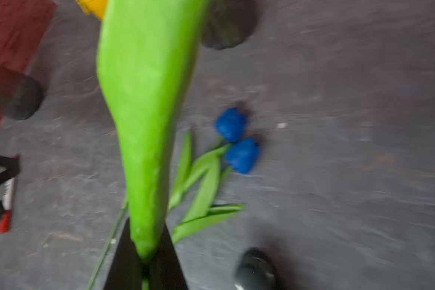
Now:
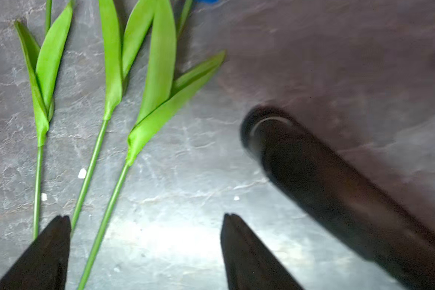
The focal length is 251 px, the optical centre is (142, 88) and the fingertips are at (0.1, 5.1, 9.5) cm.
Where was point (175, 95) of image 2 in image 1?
[208, 216]
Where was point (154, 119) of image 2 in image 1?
[192, 225]
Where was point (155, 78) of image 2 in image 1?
[200, 201]
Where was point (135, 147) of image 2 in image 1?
[176, 236]
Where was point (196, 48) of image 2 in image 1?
[229, 195]
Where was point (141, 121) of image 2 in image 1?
[184, 222]
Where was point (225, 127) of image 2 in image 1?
[232, 251]
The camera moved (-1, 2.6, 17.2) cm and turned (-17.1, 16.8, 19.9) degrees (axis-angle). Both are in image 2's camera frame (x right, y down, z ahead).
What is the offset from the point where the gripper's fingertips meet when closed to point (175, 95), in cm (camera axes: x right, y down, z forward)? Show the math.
In image 1: (208, 216)
Lens distortion: small, but non-square pixels can throw off triangulation
Depth ≈ 17.9 cm
Right of the camera = (x - centre x) × depth / focal length = (175 - 142) × 17.9 / 251 = 2.4 cm
Down from the camera = (y - centre y) × depth / focal length = (95 - 88) × 17.9 / 251 = 0.5 cm
Offset = (right, down, depth) - fingertips = (2.4, 0.5, 17.9) - (0.1, 5.1, 9.5) = (2.3, -4.6, 8.4) cm
Would closing now pinch that exact spot? no
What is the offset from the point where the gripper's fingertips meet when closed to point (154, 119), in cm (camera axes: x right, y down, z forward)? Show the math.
In image 1: (192, 225)
Lens distortion: small, but non-square pixels can throw off triangulation
Depth ≈ 18.5 cm
Right of the camera ≈ 0.9 cm
Down from the camera ≈ 2.1 cm
Offset = (right, down, depth) - fingertips = (0.9, 2.1, 18.5) - (0.1, 5.1, 9.5) = (0.8, -3.0, 9.0) cm
Would closing now pinch that exact spot? no
